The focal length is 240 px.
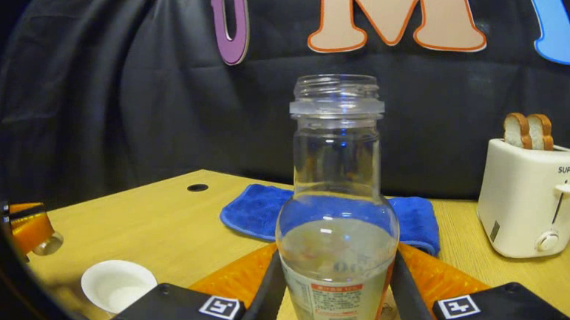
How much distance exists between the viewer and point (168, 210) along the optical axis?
0.452 m

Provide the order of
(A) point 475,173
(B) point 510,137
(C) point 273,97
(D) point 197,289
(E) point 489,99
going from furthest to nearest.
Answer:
(C) point 273,97 > (A) point 475,173 > (E) point 489,99 > (B) point 510,137 > (D) point 197,289

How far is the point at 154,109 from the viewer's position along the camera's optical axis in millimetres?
805

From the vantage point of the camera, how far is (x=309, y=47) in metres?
0.455

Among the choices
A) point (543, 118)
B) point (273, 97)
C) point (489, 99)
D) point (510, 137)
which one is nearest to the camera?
point (543, 118)

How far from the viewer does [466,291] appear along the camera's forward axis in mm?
65

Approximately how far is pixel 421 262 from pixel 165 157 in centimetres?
92.9

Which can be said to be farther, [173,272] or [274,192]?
[274,192]

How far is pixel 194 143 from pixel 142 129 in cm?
29.0

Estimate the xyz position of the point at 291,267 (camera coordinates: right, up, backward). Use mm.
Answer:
(0, -61, -106)

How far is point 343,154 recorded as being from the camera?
9.2 centimetres

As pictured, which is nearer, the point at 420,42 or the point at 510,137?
the point at 510,137

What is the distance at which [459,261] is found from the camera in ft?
0.703

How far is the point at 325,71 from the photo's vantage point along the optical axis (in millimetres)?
455

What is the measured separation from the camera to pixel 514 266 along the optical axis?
0.157 m

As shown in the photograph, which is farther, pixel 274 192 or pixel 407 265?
pixel 274 192

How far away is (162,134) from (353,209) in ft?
2.941

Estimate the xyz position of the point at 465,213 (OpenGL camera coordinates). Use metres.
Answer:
(0.329, -0.125, -0.336)

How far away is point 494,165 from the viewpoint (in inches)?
9.94

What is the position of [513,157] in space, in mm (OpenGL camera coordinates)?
(272, -3, -184)

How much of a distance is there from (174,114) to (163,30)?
396 mm

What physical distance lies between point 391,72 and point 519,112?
10.95 inches

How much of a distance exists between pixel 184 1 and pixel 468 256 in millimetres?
1158
